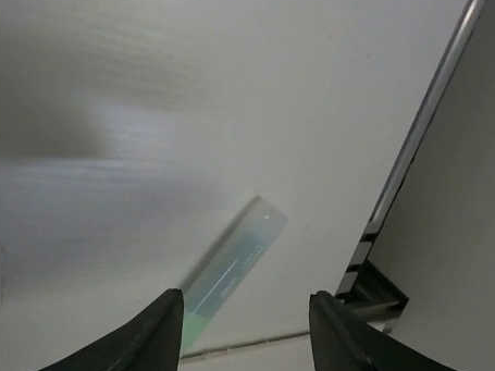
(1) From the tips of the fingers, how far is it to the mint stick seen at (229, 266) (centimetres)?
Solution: Around 10.0 cm to the mint stick seen at (229, 266).
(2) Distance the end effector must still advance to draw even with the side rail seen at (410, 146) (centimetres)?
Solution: Approx. 13.3 cm.
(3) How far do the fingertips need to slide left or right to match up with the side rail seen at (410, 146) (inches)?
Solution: Roughly 4.0 in right for the side rail seen at (410, 146).
